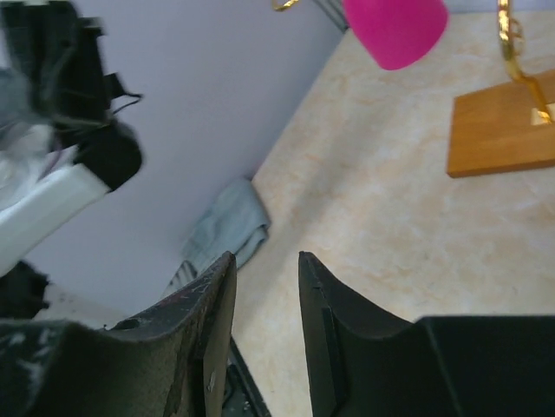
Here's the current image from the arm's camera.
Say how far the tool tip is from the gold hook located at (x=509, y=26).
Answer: That's about 29.7 centimeters.
